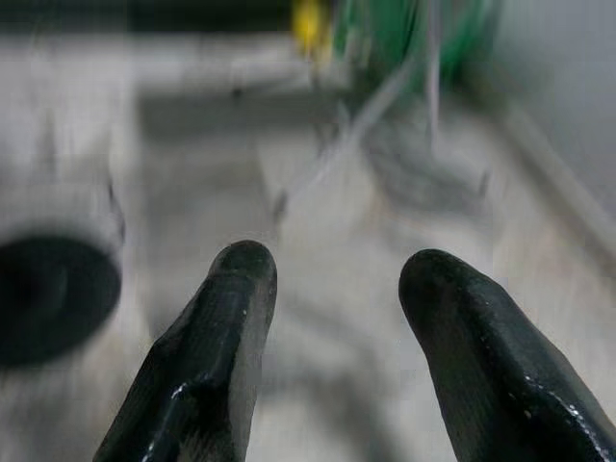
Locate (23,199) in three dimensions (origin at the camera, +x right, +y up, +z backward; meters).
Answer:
(-0.624, 0.065, -0.845)

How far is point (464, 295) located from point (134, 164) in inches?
38.48

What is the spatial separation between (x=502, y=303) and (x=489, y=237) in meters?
0.999

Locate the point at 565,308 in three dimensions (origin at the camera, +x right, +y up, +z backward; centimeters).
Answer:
(58.8, -18.2, -89.5)

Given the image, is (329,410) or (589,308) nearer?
(329,410)

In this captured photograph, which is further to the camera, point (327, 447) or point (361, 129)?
point (361, 129)

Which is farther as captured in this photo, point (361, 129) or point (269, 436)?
point (361, 129)

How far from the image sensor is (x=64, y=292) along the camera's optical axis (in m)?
0.777

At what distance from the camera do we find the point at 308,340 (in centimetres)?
76.1

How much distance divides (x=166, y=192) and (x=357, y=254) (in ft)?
1.500

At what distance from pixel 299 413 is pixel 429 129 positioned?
0.676 meters

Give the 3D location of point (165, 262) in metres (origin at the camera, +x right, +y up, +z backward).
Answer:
(-0.303, -0.068, -0.813)

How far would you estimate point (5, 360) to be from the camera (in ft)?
2.413

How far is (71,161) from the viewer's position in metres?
0.904

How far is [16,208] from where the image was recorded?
83.6 cm

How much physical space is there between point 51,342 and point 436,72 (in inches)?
36.28

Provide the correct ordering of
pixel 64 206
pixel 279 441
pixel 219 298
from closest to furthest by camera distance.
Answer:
pixel 219 298 → pixel 279 441 → pixel 64 206

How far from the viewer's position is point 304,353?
74.5cm

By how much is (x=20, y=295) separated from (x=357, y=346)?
0.675 meters

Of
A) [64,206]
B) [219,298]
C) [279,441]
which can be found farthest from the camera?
[64,206]

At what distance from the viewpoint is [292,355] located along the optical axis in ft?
2.423

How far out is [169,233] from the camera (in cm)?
84.3

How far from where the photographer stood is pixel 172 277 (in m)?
0.800
